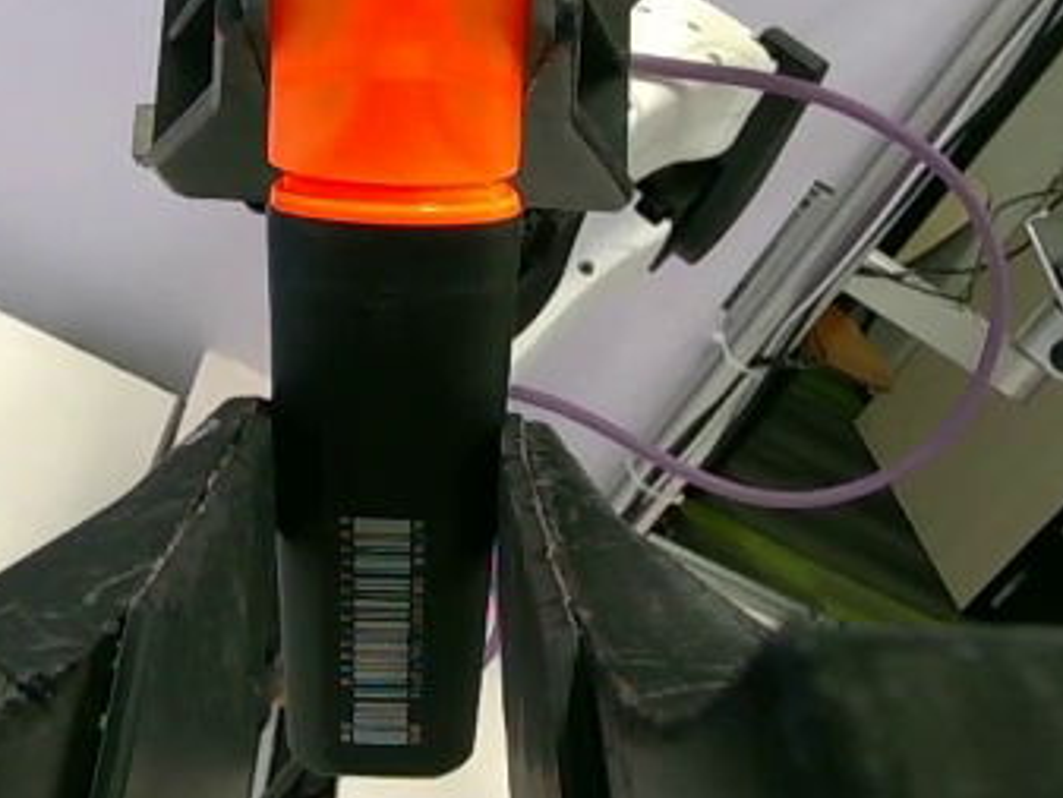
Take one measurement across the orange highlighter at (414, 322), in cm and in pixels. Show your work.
Real span ≈ 2.6 cm
Opposite edges: (271, 317), (514, 327)
Span in pixels = √((514 − 271)² + (327 − 317)²) = 243 px
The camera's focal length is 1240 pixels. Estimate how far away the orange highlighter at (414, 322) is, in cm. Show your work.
Distance = focal length × real span / span in pixels = 1240 × 2.6 / 243 = 13.3 cm
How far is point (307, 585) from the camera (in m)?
0.14
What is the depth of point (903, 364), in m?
3.70
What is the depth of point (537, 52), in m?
0.13
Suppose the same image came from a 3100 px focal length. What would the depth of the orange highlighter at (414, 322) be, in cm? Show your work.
Distance = focal length × real span / span in pixels = 3100 × 2.6 / 243 = 33.2 cm
